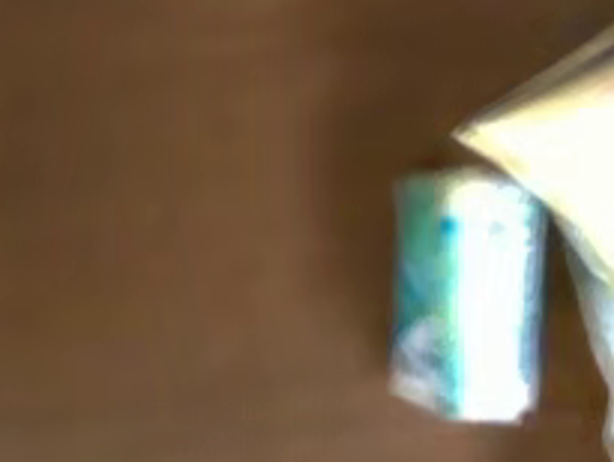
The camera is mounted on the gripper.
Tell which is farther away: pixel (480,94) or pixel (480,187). Pixel (480,94)
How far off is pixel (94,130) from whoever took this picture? 36.6 cm
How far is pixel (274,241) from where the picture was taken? 36.4 cm
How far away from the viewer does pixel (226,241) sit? 36.5 cm
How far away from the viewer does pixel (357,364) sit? 36.3 cm
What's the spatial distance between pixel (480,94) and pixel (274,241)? 9.1 cm
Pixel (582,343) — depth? 35.9 cm
